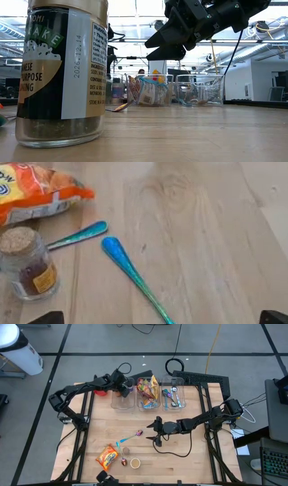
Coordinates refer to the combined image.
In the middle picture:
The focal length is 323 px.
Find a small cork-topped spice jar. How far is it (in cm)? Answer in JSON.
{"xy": [24, 261], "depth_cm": 24.9}
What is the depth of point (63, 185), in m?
0.34
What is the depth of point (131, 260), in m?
0.30
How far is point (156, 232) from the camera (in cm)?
32.4
